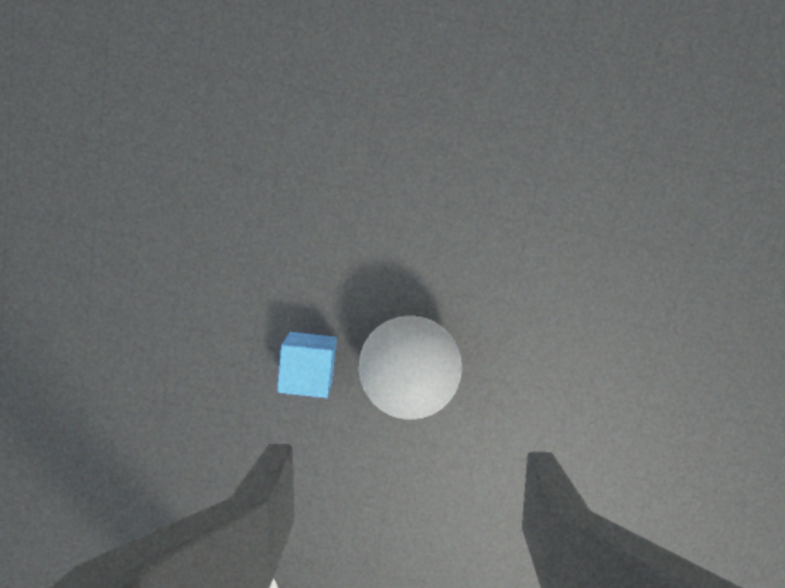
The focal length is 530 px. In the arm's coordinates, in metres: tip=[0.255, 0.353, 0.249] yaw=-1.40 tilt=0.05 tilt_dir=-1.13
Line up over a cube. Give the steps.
Cube: pixel (307, 365)
Spot straight below the gripper: (394, 292)
Error right in the picture ≈ -0.056 m
Error up in the picture ≈ -0.043 m
Picture right, in the arm's axes = (cos(yaw), sin(yaw)) = (cos(-1.40), sin(-1.40)) = (0.170, -0.985)
Picture up, in the arm's axes = (-sin(yaw), cos(yaw)) = (0.985, 0.170)
Move = error right × picture right + error up × picture up = -0.056 × (0.170, -0.985) + (-0.043) × (0.985, 0.170) = (-0.052, 0.048) m
Goal = tip + move = (0.255, 0.353) + (-0.052, 0.048) = (0.203, 0.401) m
Length of the move = √((-0.052)² + 0.048²) = 0.071 m
Lined up to begin with (within 0.02 m)? 0.071 ≥ 0.02, so no
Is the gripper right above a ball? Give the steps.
Ball: pixel (410, 368)
Spot straight below the gripper: (394, 292)
Error right in the picture ≈ 0.009 m
Error up in the picture ≈ -0.033 m
Picture right, in the arm's axes = (cos(yaw), sin(yaw)) = (cos(-1.40), sin(-1.40)) = (0.170, -0.985)
Picture up, in the arm's axes = (-sin(yaw), cos(yaw)) = (0.985, 0.170)
Move = error right × picture right + error up × picture up = 0.009 × (0.170, -0.985) + (-0.033) × (0.985, 0.170) = (-0.031, -0.014) m
Goal = tip + move = (0.255, 0.353) + (-0.031, -0.014) = (0.224, 0.339) m
Length of the move = √((-0.031)² + (-0.014)²) = 0.034 m
Lined up (within 0.02 m)? 0.034 ≥ 0.02, so no
